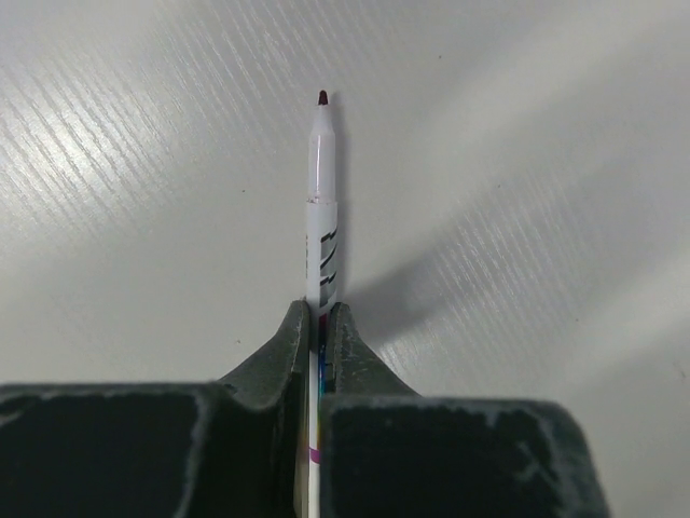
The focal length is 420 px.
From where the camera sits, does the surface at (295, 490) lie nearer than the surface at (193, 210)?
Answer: yes
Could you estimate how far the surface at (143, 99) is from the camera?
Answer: roughly 126mm
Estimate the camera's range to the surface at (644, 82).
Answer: roughly 127mm
